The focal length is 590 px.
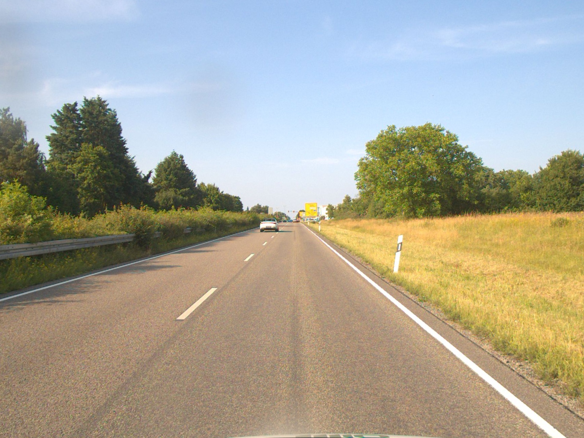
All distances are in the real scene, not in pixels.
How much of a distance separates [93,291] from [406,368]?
806 cm

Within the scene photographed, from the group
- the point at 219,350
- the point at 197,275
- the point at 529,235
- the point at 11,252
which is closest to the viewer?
the point at 219,350

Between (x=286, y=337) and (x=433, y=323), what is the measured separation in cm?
236

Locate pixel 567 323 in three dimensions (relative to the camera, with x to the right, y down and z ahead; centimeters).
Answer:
(379, 137, 799)

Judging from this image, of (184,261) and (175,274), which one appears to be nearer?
(175,274)

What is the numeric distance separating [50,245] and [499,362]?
510 inches

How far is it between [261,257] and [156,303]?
462 inches

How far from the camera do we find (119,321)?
28.3 feet

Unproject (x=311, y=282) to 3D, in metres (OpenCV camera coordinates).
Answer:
(0.48, 1.44, 14.10)

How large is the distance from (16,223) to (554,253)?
15.3 m

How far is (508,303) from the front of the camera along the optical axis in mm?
10073

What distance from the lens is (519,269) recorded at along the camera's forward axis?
16.2 m

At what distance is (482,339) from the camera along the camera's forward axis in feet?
25.5

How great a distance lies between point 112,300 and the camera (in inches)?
426

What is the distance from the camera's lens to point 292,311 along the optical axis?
31.5 ft

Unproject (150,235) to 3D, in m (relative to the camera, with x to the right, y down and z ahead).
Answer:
(-6.01, 0.65, 25.25)

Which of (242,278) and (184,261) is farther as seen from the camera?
(184,261)

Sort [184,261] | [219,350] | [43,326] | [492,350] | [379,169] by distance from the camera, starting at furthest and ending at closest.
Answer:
[379,169], [184,261], [43,326], [492,350], [219,350]

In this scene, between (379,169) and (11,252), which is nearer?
(11,252)

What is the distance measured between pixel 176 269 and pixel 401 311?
8.89 metres

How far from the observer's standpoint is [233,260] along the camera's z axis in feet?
69.5

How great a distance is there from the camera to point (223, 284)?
13.4 metres

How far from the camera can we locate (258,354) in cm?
670
